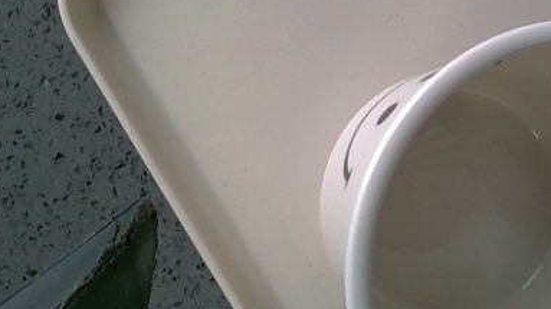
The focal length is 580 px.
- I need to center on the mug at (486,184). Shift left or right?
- That's right.
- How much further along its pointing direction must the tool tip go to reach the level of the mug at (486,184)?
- Roughly 3.2 inches.
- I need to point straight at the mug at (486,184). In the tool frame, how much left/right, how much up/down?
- Move 1.6 inches to the right and 2.4 inches down.
